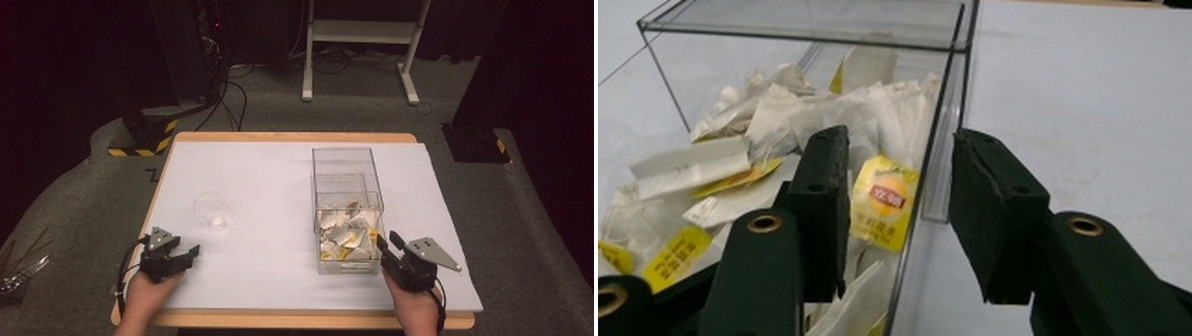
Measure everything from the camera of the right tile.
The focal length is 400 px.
Q1. What's the range from the camera to the tea bags at (783, 131)?
A1. 175 mm

Q2. the spot at pixel (1043, 12) further than 1000 mm from cam
True or false?
A2. False

Q3. Estimate depth: the spot at pixel (1137, 52).
A3. 355 mm

